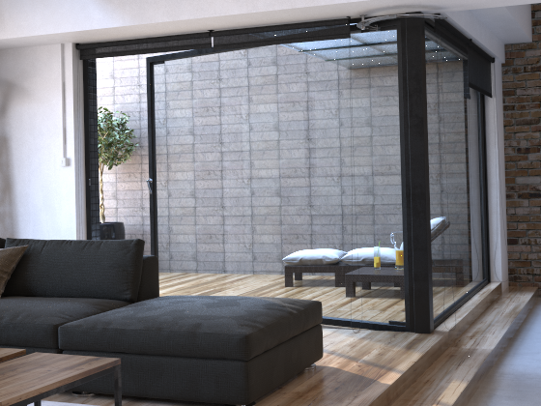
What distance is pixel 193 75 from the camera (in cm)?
673

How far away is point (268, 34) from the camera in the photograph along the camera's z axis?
577cm

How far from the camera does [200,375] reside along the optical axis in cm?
387

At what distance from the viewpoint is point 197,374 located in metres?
3.88

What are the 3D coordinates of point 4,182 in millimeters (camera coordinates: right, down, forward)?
(-2040, -161, 6584)

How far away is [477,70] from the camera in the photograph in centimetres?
708

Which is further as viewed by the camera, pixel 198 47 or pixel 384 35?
pixel 198 47

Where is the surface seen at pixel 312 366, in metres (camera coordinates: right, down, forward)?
(0.22, 0.87, 4.60)

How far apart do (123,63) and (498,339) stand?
19.1 feet

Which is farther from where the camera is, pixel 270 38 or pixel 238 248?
pixel 238 248

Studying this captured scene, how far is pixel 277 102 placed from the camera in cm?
620

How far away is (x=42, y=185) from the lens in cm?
645

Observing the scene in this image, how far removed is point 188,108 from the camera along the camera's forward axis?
678 centimetres

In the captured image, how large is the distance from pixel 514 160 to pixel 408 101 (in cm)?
313

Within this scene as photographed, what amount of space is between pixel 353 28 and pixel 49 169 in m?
2.49

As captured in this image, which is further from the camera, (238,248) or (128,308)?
(238,248)

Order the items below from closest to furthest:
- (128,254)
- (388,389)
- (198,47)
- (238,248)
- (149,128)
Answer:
(388,389) < (128,254) < (198,47) < (238,248) < (149,128)

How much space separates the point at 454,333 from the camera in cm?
572

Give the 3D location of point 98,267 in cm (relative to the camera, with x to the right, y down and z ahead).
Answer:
(-98, 36, 489)

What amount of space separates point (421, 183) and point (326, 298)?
1.12 m

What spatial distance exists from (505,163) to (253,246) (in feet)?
10.2

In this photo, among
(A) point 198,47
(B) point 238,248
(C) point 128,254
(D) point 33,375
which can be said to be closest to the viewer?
(D) point 33,375

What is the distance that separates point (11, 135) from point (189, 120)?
4.50ft
